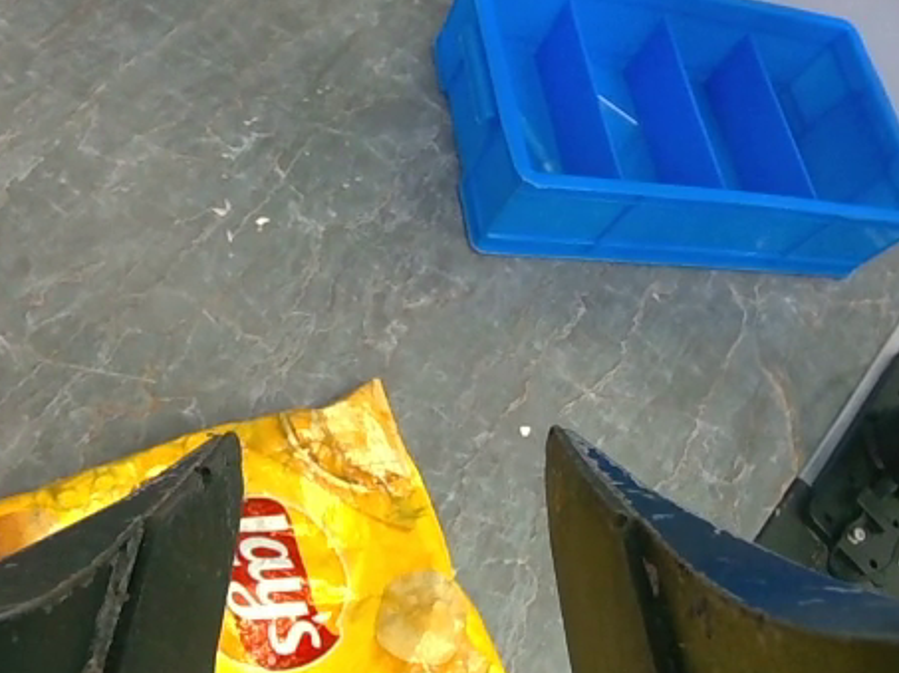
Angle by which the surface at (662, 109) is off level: 87°
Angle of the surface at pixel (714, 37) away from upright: 1°
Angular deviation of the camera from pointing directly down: 34°
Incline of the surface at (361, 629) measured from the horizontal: 20°
